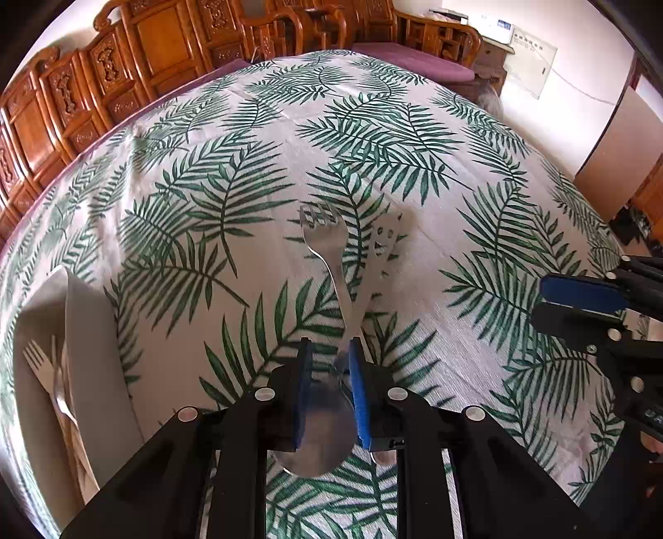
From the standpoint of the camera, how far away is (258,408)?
0.227 ft

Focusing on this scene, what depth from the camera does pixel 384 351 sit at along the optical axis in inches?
5.32

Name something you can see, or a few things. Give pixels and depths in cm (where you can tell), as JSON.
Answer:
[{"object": "leafy tablecloth", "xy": [414, 137], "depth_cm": 22.6}, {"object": "pale fork", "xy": [39, 365]}]

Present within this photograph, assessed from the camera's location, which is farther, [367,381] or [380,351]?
[380,351]

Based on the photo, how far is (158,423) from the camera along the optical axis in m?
0.113

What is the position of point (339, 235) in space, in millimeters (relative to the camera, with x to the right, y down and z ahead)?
(5, -29, 158)

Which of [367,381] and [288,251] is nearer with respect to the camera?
[367,381]

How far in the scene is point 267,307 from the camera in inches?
5.82

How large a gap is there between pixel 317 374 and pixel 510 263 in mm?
160

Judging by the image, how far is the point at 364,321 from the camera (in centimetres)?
14.3

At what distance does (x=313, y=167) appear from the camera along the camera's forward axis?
20.1 cm

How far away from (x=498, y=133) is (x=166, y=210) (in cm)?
40.5

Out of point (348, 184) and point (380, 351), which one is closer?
point (380, 351)

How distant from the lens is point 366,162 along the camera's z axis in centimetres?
20.4

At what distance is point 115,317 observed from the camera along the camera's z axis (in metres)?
0.144

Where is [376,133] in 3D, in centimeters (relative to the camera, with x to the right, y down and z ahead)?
(4.6, -15.2, 22.6)

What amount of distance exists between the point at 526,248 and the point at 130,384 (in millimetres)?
317

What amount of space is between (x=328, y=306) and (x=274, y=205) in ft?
0.296
